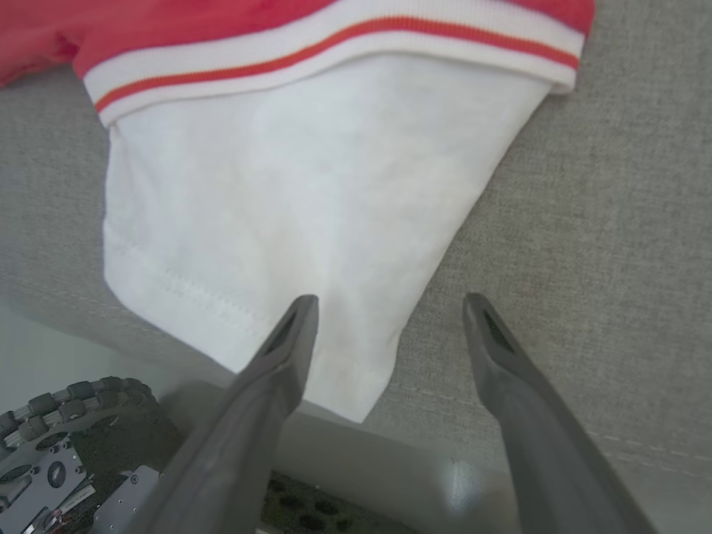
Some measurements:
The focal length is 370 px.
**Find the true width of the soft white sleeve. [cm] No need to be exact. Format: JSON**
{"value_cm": 10}

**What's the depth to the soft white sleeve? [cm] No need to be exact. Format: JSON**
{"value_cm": 11}

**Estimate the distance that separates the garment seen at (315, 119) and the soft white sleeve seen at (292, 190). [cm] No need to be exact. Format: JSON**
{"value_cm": 2}

